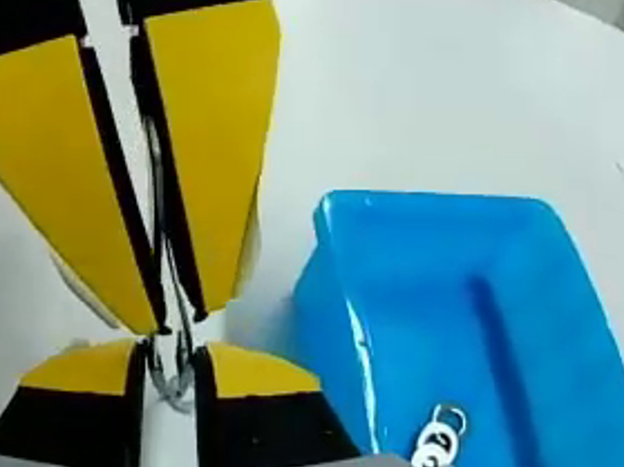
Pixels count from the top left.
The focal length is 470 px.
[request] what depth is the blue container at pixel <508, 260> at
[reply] 8.5 inches
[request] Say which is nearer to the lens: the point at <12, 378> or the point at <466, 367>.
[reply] the point at <12, 378>
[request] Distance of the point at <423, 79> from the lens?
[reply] 13.8 inches
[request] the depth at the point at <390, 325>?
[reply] 7.9 inches
